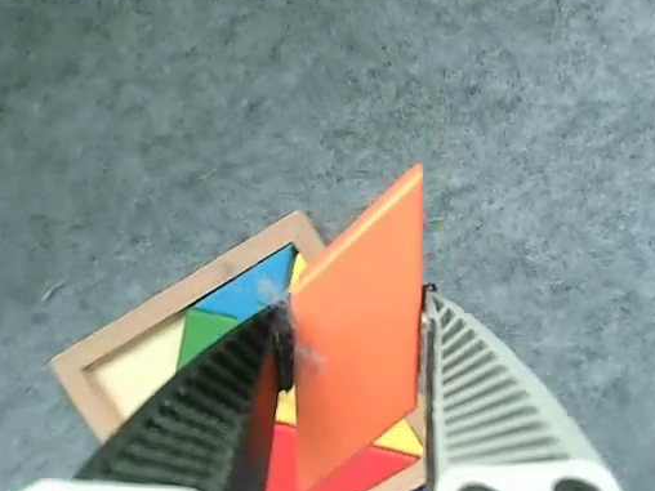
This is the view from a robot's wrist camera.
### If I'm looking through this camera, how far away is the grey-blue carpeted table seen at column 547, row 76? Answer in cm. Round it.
23 cm

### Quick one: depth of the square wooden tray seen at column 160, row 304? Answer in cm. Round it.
23 cm

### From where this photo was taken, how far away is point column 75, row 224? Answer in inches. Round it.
10 in

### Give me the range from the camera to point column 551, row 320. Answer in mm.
235 mm

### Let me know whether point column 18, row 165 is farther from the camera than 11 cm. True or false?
True

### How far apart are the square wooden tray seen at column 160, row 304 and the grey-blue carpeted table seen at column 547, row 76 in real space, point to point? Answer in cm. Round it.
18 cm

